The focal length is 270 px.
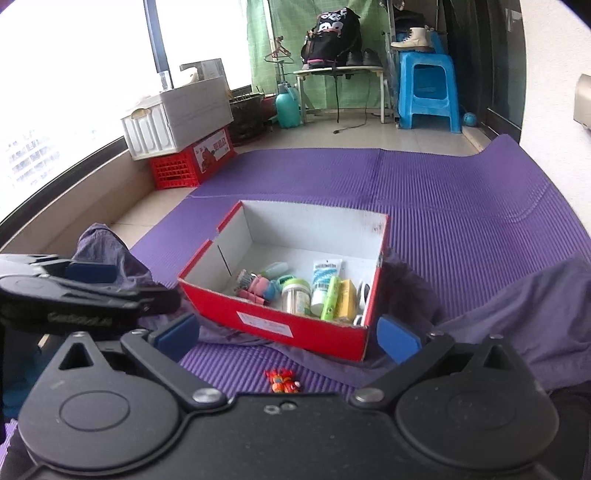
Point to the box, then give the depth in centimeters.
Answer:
(271, 325), 36.1 centimeters

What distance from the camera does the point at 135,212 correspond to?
898mm

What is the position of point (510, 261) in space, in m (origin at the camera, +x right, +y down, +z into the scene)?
(0.454, 0.021, 0.436)

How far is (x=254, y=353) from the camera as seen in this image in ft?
1.299

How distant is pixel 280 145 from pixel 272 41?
77.9 centimetres

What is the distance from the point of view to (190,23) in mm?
1096

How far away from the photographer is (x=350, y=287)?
412 mm

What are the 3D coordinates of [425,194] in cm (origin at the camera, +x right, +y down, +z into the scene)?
(37.0, -15.8, 68.3)

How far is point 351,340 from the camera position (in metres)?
0.309

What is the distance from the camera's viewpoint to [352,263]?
492 mm

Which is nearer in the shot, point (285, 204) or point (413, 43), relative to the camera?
point (285, 204)

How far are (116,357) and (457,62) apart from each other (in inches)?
78.90

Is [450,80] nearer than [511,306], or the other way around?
[511,306]

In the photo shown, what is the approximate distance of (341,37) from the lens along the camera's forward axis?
110.9cm

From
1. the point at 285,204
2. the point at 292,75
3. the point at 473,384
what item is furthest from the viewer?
the point at 292,75

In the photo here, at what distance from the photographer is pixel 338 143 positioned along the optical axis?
1129 mm

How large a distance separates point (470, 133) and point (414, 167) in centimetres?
55.2

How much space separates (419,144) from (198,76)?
965 mm
